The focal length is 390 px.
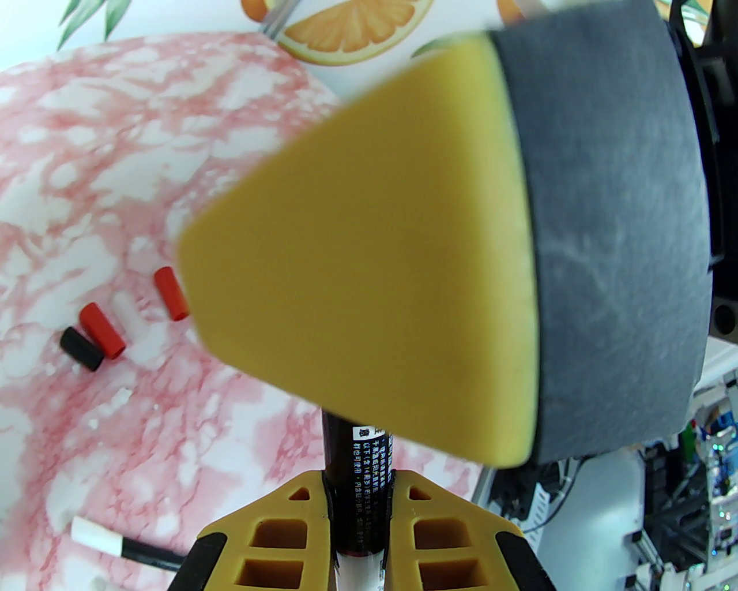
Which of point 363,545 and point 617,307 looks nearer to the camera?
point 617,307

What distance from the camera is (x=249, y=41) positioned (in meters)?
0.538

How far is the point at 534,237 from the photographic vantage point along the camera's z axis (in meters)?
0.029

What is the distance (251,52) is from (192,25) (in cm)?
11.7

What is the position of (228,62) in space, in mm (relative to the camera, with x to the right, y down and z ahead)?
(-189, -342, 465)

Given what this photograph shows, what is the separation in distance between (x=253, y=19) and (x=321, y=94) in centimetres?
23.1

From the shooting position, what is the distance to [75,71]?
0.287 meters

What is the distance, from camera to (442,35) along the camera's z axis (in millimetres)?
509

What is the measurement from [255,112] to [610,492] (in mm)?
842

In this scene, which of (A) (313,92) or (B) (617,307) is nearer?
(B) (617,307)

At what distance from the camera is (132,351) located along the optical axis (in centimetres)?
22.4

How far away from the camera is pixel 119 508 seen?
0.550 feet

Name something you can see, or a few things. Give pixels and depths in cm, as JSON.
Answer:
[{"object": "dark printed pen", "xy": [362, 456], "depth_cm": 7.2}]

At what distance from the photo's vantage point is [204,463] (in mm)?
218

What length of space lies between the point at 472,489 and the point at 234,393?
0.821 ft

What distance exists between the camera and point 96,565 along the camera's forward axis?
13.7 centimetres

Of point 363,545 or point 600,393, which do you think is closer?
point 600,393

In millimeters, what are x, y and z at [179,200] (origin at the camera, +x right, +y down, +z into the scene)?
(-156, -84, 306)
